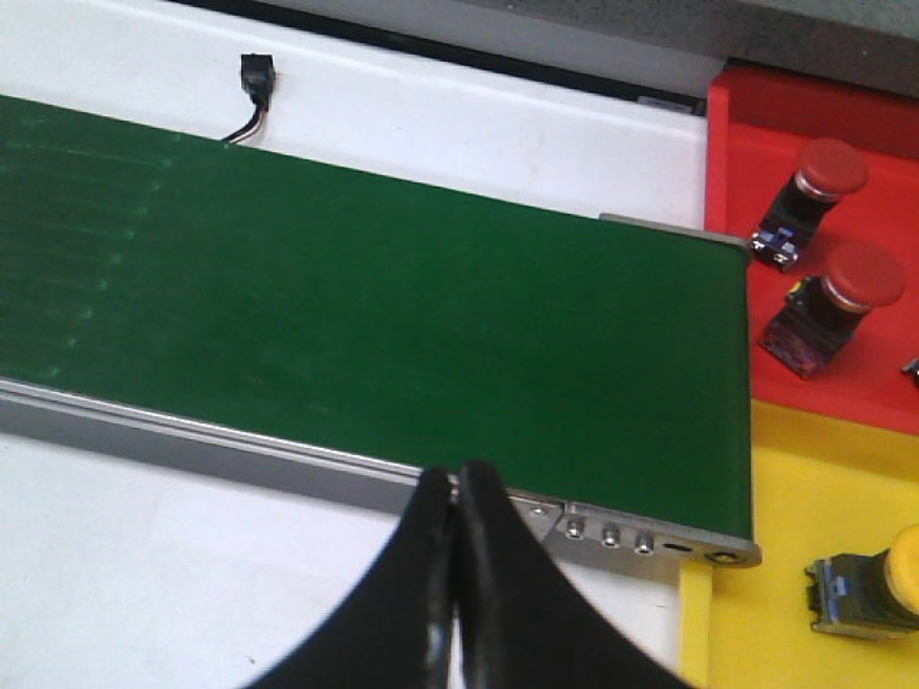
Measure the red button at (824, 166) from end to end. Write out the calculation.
Real size ≈ 3.4 cm
Opposite edges: (800, 166), (866, 166)
Size in the image = 866 - 800 = 66 px
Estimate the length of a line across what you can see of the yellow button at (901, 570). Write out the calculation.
Real size ≈ 2.7 cm
Opposite edges: (901, 531), (901, 603)
Size in the image = 603 - 531 = 72 px
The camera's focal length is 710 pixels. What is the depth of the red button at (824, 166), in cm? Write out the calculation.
Depth = focal length × real size / size in the image = 710 × 3.4 / 66 = 36.6 cm
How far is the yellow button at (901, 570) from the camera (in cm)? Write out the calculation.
Depth = focal length × real size / size in the image = 710 × 2.7 / 72 = 26.6 cm
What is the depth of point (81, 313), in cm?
30.7
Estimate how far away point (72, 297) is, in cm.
31.1
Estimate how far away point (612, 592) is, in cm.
33.5
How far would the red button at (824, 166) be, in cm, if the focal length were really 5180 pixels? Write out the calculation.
Depth = focal length × real size / size in the image = 5180 × 3.4 / 66 = 266.8 cm
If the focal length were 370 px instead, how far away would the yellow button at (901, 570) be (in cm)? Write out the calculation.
Depth = focal length × real size / size in the image = 370 × 2.7 / 72 = 13.9 cm
